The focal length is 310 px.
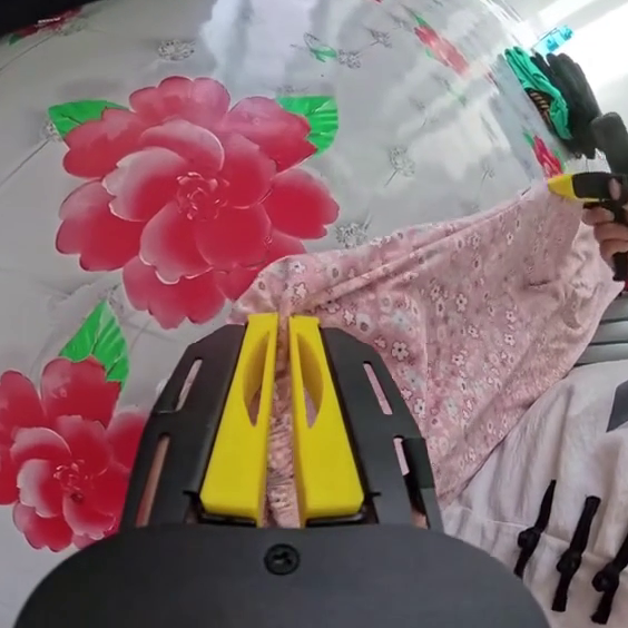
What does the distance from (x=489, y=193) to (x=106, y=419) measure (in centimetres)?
56.4

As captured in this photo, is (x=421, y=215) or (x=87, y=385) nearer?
(x=87, y=385)

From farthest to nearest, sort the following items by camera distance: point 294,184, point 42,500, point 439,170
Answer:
1. point 439,170
2. point 294,184
3. point 42,500

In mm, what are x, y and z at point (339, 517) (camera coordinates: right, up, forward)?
(6, -46, 62)

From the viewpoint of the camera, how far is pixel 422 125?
38.4cm

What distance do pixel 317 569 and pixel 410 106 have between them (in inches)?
19.64

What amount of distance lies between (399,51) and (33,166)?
0.540 metres

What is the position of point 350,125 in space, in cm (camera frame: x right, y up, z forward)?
(4.4, 21.6, 32.1)

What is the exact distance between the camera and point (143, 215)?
0.704 ft

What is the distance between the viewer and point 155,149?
223 millimetres

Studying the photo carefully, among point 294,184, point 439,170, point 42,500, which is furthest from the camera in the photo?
point 439,170

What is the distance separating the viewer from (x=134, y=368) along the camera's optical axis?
200 millimetres

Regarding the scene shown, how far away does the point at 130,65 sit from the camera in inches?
8.54

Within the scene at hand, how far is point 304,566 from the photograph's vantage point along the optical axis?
0.148 feet

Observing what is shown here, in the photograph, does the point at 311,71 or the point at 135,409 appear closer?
the point at 135,409

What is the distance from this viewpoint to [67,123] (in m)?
0.188

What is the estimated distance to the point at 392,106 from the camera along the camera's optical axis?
1.187 feet

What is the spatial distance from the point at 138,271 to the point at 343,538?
8.77 inches

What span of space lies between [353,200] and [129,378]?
10.22 inches

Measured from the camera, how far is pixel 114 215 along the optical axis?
0.204 meters

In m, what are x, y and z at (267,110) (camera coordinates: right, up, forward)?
(-0.044, 0.206, 0.276)

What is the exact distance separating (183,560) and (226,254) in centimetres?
22.4
